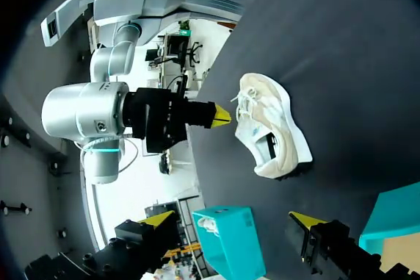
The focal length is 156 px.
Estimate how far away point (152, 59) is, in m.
3.50
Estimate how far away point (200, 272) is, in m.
2.31
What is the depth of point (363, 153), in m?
0.20
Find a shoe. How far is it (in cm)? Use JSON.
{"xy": [274, 133], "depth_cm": 28.5}
